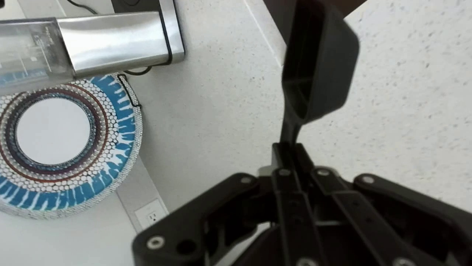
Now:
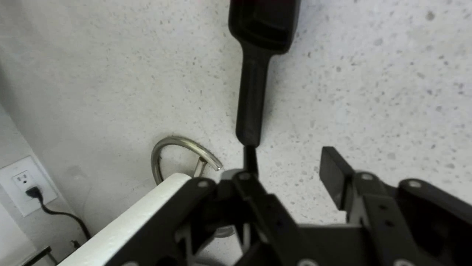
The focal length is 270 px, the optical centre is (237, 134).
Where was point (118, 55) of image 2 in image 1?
[262, 120]
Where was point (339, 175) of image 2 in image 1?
on the gripper
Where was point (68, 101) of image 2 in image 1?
[207, 154]
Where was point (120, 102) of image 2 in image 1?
[257, 153]
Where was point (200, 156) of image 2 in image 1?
hidden
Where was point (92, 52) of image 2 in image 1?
[239, 119]
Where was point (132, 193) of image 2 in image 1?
hidden
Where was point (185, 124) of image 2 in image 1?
hidden
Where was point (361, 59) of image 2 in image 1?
out of view
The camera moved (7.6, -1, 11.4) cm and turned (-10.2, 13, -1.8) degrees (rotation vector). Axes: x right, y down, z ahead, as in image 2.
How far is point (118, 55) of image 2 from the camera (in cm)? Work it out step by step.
Match in image 1: (262, 120)
Lens distortion: small
Corrected for the turn = (262, 120) rotated by (10.2, -13, 1.8) degrees = (201, 70)
Disparity in x = 201 - 118 = 83 px
Pixels from centre = 201 - 237 = -36 px
Depth = (focal length · move right - pixels from centre · move ahead) / disparity = (270 · 7.6 - (-36) · 11.4) / 83 = (2052 - (-410.4)) / 83 = 2462.4 / 83 = 29.7 cm
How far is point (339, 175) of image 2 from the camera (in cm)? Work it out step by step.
Match in image 1: it moves with the camera, so can't triangulate
Estimated depth ≈ 13.6 cm
